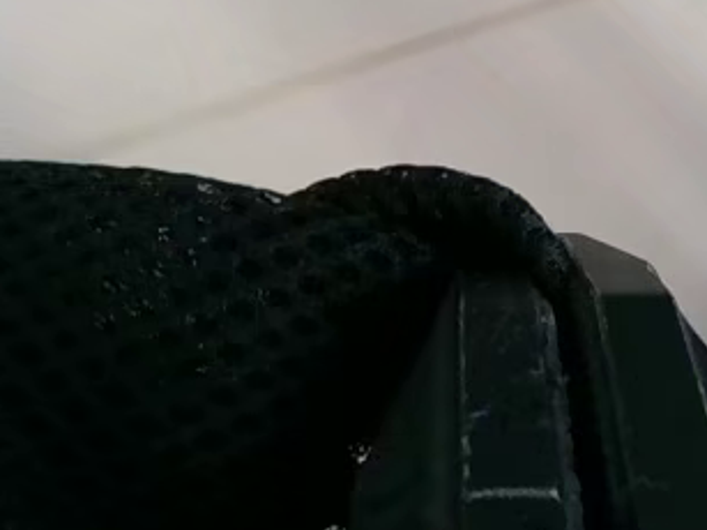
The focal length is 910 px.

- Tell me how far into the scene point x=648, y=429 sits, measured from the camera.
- Around 6.2cm.
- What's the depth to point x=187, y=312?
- Around 8.7cm.
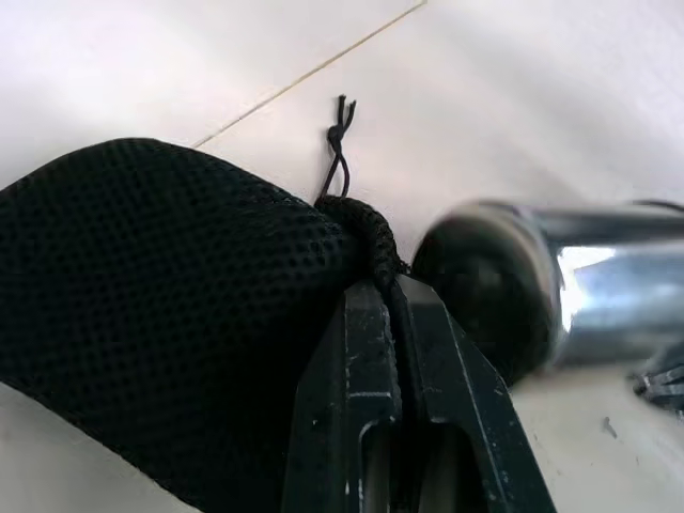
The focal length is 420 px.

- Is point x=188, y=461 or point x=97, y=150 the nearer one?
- Point x=188, y=461.
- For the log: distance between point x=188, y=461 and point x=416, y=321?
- Around 6.2cm.
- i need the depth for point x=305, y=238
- Around 9.6cm.
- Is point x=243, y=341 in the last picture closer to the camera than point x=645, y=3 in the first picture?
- Yes.
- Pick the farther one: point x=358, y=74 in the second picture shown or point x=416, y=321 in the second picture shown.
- Point x=358, y=74 in the second picture shown.
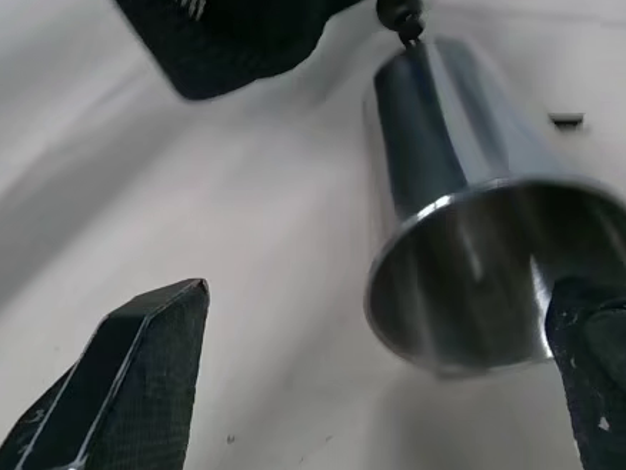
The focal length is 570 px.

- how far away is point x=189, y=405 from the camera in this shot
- Around 8.9cm.
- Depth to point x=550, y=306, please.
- Around 9.5cm.
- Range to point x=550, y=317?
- Around 9.4cm.
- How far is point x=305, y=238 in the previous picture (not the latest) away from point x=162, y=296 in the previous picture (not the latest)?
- Around 3.7cm.
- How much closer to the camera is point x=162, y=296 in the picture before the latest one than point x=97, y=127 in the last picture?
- 19.9cm.
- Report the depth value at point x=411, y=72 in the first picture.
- Around 27.4cm.
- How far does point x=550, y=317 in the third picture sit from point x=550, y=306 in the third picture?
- Around 0.2cm.
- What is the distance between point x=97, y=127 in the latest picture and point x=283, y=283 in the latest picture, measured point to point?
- Around 17.3cm.
